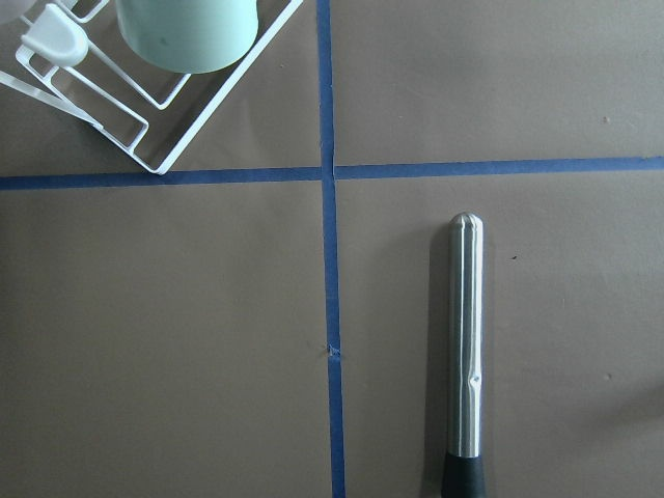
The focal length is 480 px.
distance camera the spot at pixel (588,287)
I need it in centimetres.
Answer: I'd estimate 35.8 centimetres.
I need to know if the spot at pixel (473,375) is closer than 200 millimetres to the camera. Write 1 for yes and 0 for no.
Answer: 0
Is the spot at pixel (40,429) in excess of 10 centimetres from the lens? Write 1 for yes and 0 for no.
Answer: 1
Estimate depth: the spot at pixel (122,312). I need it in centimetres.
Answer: Depth: 35.3 centimetres.
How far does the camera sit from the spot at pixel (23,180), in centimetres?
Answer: The camera is 34.8 centimetres from the spot at pixel (23,180).
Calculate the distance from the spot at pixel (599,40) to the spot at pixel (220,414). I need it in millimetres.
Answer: About 390 millimetres apart.
